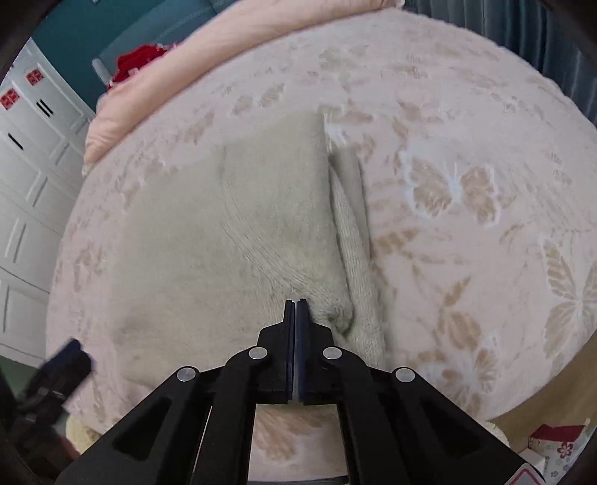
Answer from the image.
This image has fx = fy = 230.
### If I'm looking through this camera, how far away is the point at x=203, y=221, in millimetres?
About 179 millimetres

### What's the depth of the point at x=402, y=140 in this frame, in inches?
About 8.9 inches

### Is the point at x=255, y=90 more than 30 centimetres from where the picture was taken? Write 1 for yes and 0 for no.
1

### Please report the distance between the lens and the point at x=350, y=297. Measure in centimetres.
About 13.1 centimetres

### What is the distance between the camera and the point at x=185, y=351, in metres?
About 0.142 metres

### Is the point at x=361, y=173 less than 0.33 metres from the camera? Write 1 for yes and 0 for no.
1

